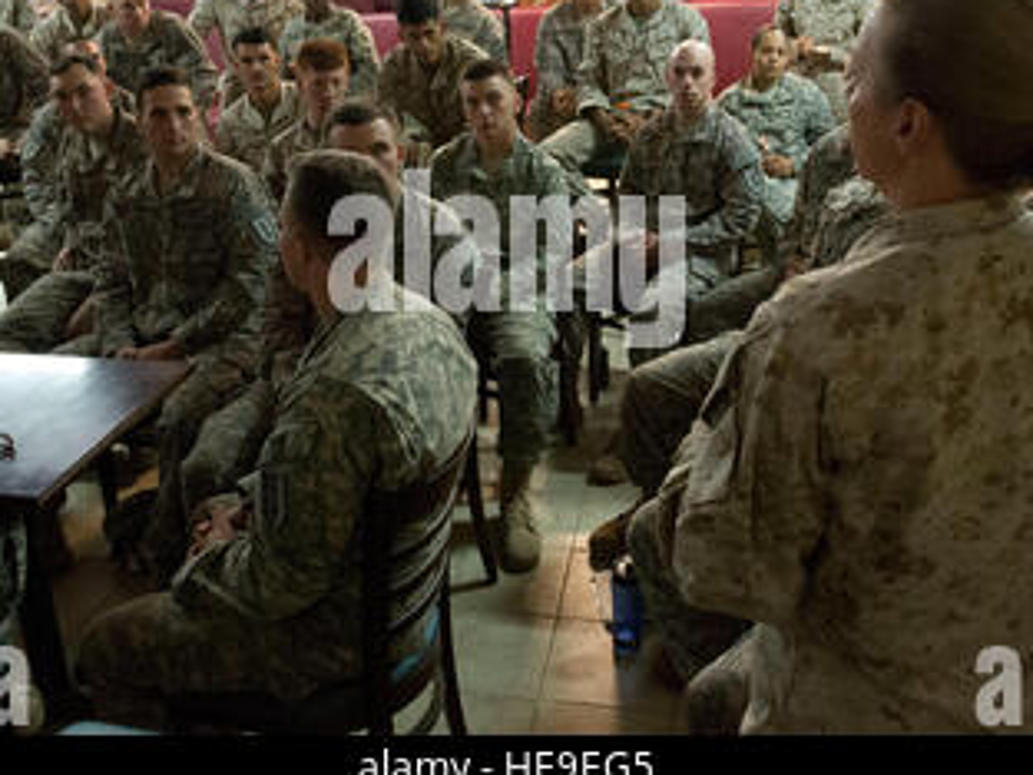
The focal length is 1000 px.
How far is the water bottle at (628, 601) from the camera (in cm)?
241.6
